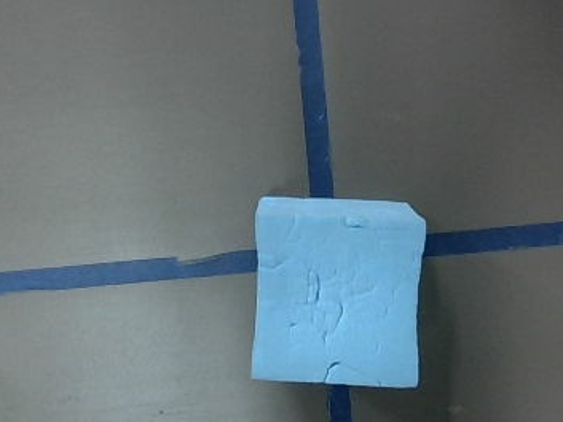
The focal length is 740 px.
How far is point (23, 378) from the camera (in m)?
0.327
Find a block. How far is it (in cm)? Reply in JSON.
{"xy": [338, 258], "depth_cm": 25.4}
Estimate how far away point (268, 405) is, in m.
0.325
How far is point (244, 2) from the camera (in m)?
0.299
